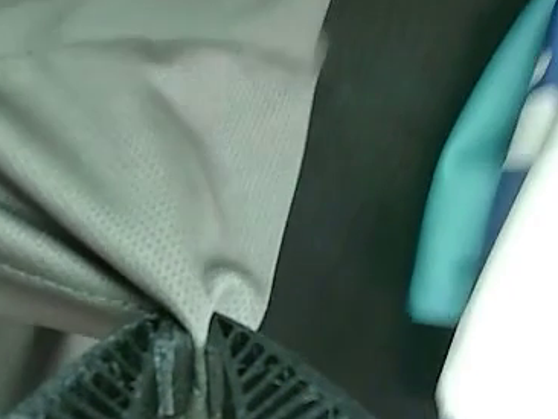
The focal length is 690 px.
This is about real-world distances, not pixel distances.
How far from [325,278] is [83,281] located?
0.13m

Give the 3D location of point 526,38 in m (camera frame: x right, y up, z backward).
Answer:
(0.086, 0.059, -0.250)

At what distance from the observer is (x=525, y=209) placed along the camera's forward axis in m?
0.22

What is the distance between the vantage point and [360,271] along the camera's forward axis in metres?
0.26

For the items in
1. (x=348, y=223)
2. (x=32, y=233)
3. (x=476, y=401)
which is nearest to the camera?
(x=32, y=233)

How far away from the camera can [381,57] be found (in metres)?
0.26

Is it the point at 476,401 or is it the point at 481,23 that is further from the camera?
the point at 481,23

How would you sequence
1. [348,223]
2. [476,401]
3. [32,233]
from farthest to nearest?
[348,223] → [476,401] → [32,233]

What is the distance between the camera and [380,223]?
10.19 inches

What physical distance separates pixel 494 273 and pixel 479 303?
1.1 cm

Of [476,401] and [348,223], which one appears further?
[348,223]

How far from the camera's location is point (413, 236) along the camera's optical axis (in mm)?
262

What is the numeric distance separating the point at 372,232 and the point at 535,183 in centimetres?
6.1

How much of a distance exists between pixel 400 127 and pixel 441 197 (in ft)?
0.10

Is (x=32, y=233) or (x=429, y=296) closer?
(x=32, y=233)

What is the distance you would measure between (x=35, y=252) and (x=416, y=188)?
0.16 metres

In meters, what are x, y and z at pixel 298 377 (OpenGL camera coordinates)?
(0.003, -0.026, -0.108)

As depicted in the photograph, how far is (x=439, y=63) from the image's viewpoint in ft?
0.86

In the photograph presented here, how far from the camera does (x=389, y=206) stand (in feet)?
0.85

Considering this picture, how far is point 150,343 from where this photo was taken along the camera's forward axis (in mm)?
119

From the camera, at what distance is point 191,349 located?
126 mm

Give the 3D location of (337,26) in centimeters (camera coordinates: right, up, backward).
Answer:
(2.1, 6.6, -25.3)
